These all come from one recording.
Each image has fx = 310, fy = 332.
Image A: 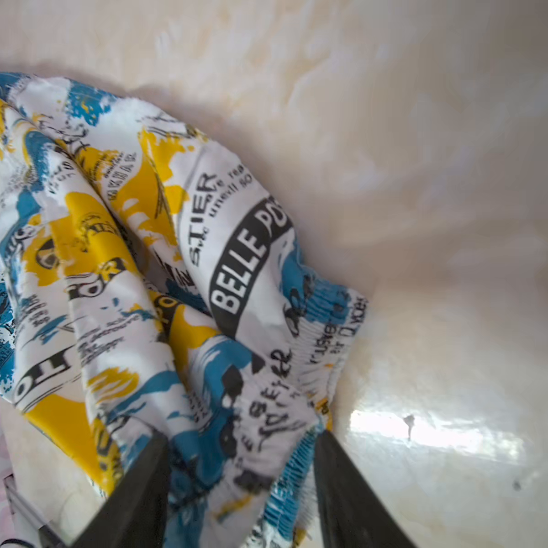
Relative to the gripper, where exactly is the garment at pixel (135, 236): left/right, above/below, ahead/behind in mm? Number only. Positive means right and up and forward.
[-61, 21, 116]
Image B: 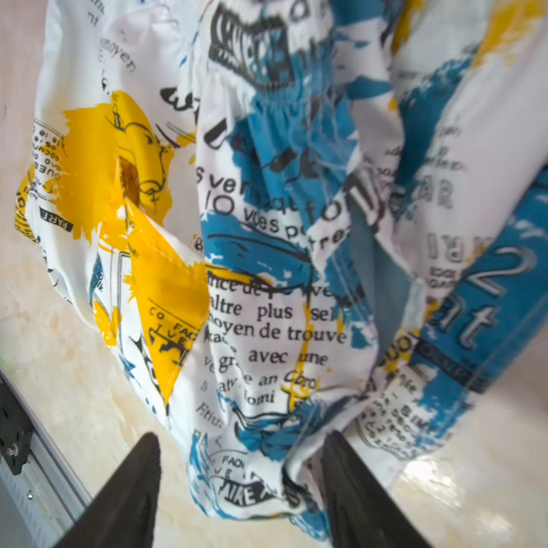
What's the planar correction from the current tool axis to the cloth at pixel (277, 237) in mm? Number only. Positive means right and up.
[16, 47]
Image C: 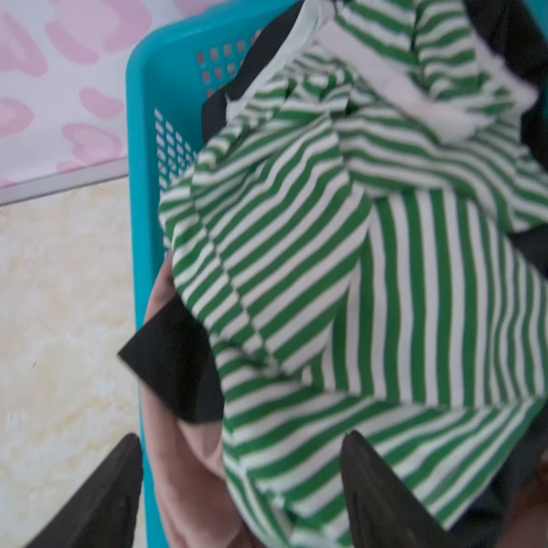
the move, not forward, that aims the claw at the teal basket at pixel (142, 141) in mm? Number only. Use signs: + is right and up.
[-61, 68]
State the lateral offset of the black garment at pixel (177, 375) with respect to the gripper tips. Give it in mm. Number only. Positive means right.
-28
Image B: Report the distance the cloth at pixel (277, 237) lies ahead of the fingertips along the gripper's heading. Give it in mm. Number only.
46
